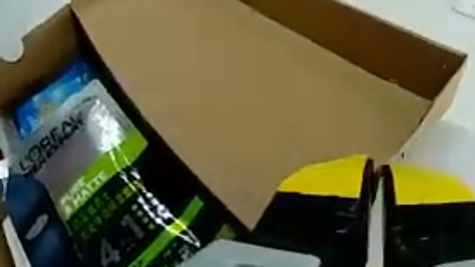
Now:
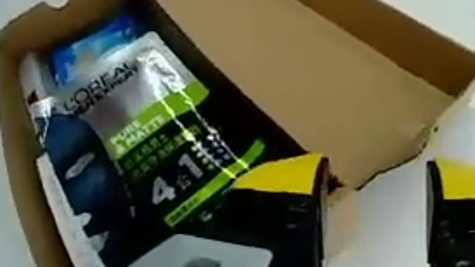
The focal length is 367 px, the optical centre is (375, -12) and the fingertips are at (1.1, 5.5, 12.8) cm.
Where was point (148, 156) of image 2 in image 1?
[93, 216]
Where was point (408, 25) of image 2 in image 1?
[376, 27]
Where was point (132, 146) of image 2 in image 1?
[79, 206]
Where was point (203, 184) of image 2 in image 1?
[147, 245]
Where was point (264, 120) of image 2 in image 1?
[192, 177]
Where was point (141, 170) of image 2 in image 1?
[88, 232]
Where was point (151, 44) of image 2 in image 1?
[94, 92]
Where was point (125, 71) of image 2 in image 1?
[72, 125]
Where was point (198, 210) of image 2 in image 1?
out of view
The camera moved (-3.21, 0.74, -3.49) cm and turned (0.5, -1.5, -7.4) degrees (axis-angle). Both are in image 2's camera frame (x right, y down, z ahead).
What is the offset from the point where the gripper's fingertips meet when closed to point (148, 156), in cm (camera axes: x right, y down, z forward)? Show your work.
Same point in image 1: (93, 216)
Lens distortion: too large to triangulate
Depth by eye ≈ 15.8 cm
Right of the camera ≈ -12.5 cm
Down from the camera ≈ 9.2 cm
From the fingertips = (right, down, depth) − fingertips = (-12.5, 9.2, 15.8) − (1.1, 5.5, 12.8) = (-13.6, 3.7, 3.0) cm
Between the fingers? no
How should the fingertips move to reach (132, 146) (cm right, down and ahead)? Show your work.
Same point in image 1: (79, 206)
Lens distortion: too large to triangulate
Depth by eye ≈ 16.0 cm
Right of the camera ≈ -13.7 cm
Down from the camera ≈ 9.0 cm
From the fingertips = (right, down, depth) − fingertips = (-13.7, 9.0, 16.0) − (1.1, 5.5, 12.8) = (-14.8, 3.5, 3.2) cm
Between the fingers? no
